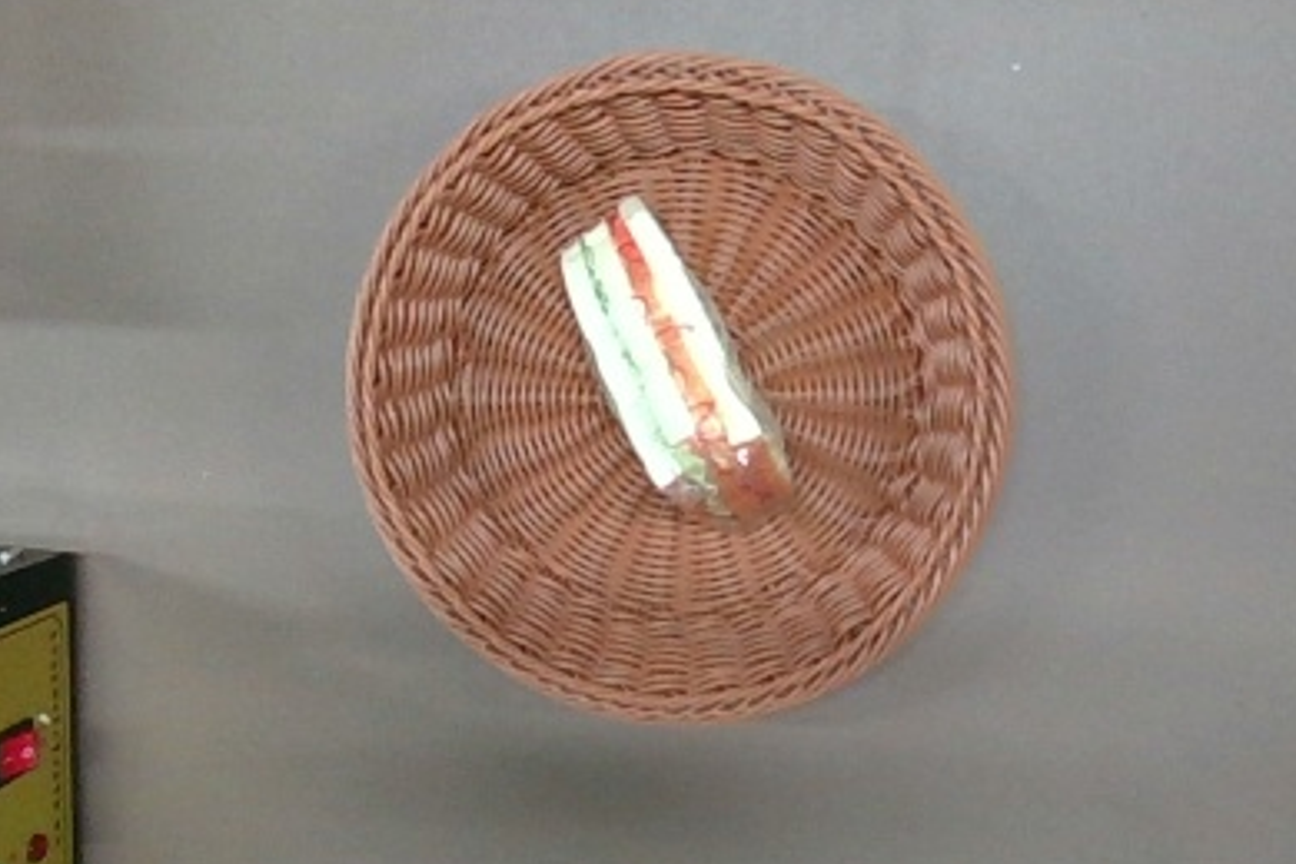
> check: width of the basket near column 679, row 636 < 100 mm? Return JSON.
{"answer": false}
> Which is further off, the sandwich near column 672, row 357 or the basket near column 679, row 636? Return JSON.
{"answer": "basket"}
